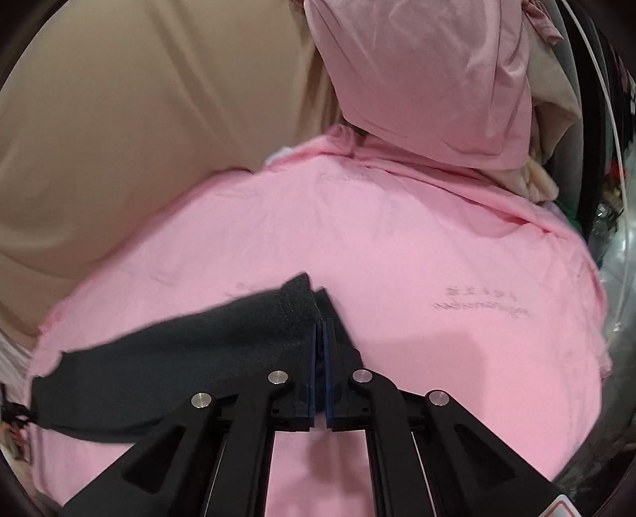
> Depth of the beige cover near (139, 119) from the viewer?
Its depth is about 0.291 m.
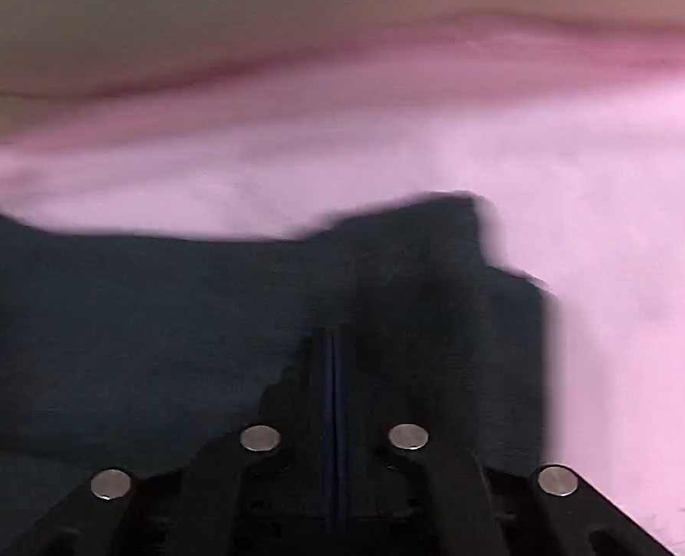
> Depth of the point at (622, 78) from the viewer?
Its depth is about 0.207 m.
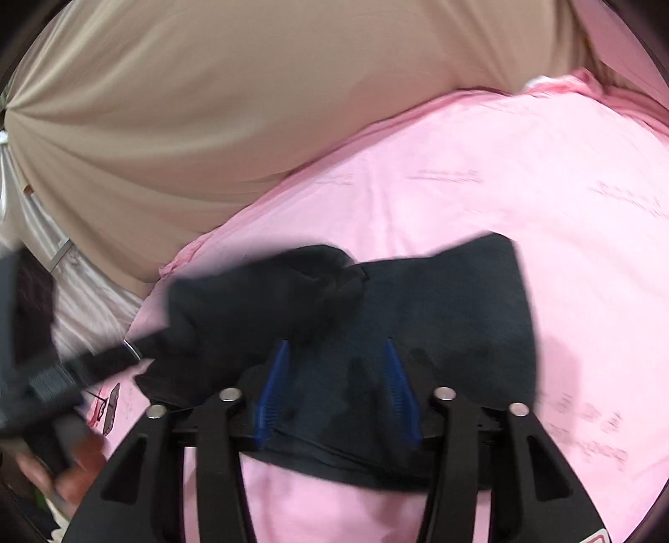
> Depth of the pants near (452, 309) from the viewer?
Its depth is about 0.166 m.
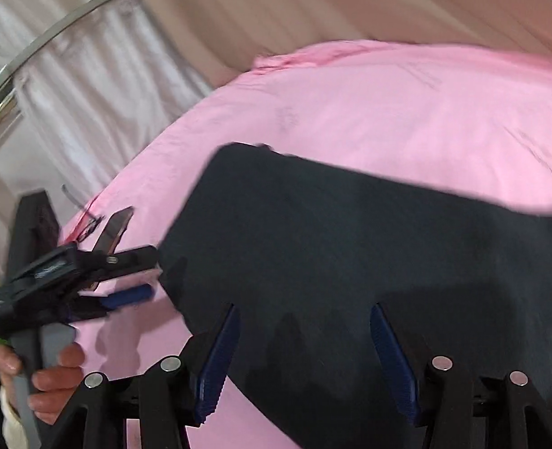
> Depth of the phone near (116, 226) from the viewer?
Its depth is about 0.440 m.
